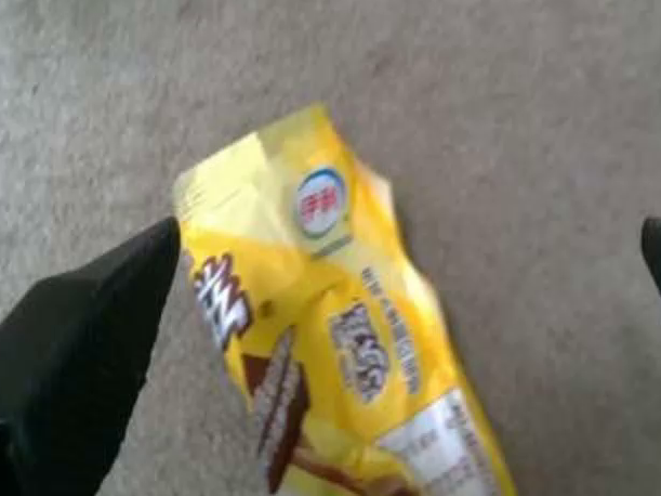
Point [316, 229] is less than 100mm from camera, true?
No
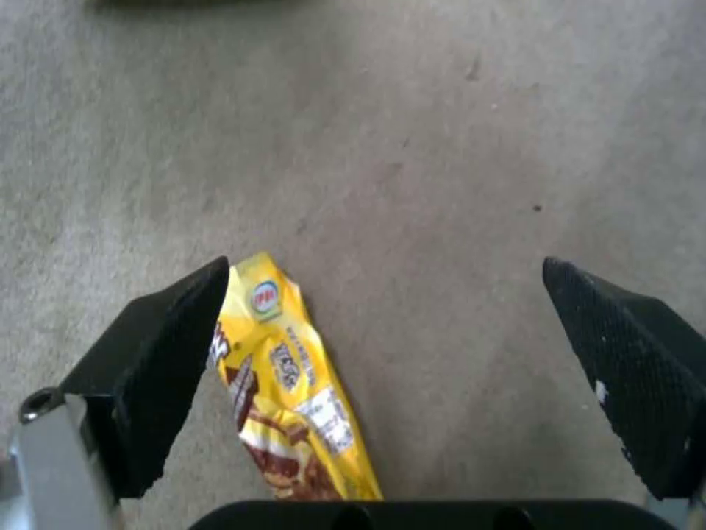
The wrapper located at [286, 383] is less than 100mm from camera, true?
No
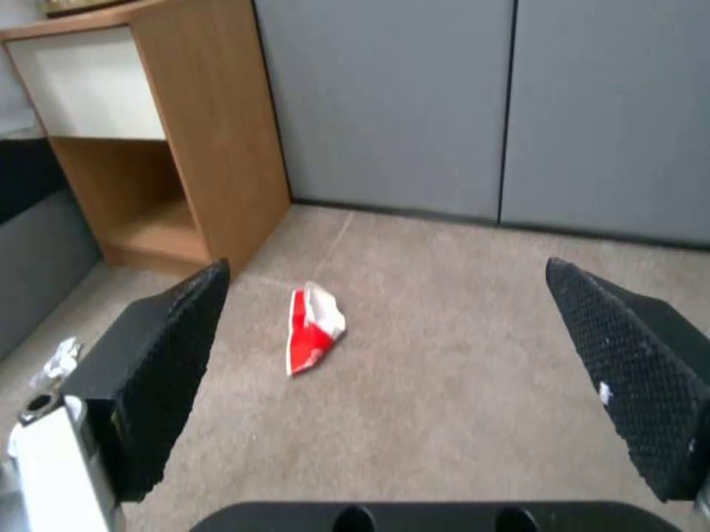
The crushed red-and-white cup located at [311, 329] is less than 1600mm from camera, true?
Yes
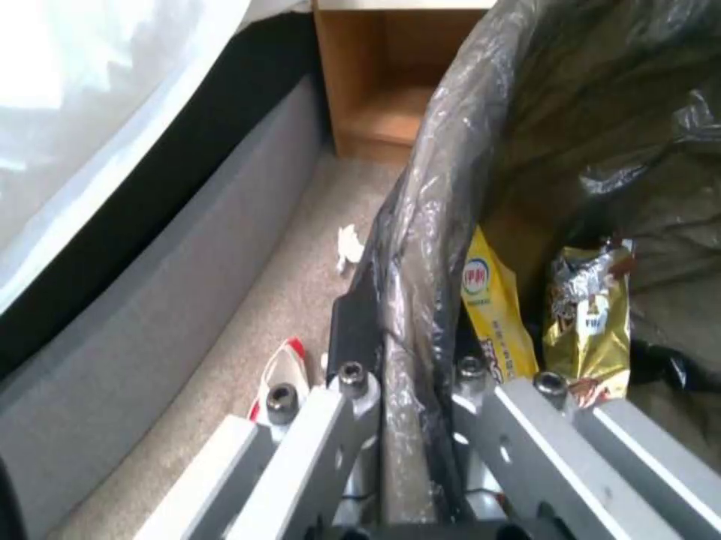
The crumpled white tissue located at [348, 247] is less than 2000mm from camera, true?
Yes
